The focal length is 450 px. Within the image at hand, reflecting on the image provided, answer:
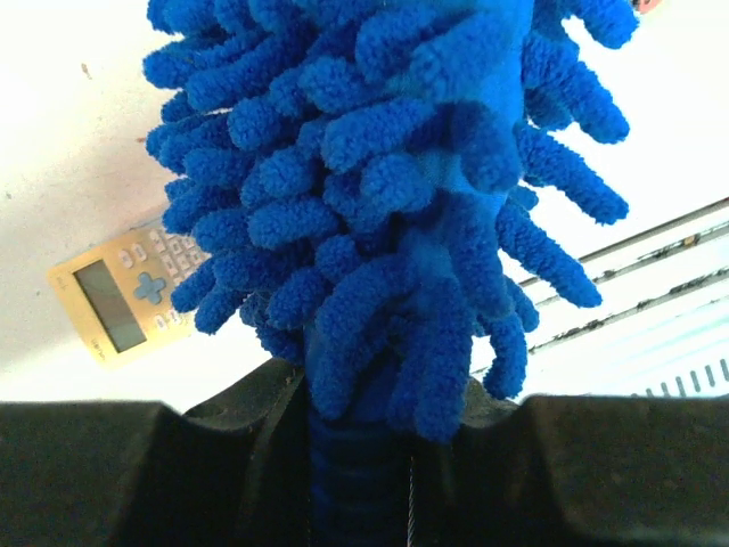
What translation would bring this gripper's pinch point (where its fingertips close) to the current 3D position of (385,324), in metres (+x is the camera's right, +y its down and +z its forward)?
(0.006, -0.009, -0.068)

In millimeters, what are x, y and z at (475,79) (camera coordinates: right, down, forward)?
(17, -29, 66)

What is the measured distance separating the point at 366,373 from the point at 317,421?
1.5 cm

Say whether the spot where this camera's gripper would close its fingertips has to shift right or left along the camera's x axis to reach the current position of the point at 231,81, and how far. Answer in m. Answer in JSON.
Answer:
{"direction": "left", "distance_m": 0.023}

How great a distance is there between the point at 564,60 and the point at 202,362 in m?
0.292

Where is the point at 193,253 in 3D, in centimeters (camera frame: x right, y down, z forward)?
(-10.9, -1.2, 28.2)

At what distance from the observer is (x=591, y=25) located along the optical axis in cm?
7.8

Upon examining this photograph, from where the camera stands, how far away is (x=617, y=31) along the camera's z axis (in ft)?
0.249

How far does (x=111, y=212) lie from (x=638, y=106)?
353 millimetres

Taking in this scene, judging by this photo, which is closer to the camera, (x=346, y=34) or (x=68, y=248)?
(x=346, y=34)

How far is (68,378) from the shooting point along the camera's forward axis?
0.309m

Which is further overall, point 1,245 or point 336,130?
point 1,245

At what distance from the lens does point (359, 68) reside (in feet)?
0.232

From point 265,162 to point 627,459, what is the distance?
67 millimetres

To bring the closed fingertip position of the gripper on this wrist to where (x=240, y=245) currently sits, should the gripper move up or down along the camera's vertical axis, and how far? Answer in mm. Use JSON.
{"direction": "up", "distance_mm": 23}

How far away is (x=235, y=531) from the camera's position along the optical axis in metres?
0.055

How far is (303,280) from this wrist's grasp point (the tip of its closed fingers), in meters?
0.069

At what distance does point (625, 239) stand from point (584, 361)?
0.089 meters

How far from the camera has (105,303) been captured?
0.289m

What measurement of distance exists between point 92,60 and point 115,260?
127 mm

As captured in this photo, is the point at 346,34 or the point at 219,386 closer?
the point at 346,34

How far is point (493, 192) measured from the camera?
0.067 metres

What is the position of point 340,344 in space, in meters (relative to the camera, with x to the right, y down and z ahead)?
(-0.004, 0.012, 0.077)

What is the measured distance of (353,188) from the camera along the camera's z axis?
7.6cm

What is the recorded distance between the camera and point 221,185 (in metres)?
0.088

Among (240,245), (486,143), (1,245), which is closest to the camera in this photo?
(486,143)

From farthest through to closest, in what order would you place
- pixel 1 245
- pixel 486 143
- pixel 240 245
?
1. pixel 1 245
2. pixel 240 245
3. pixel 486 143
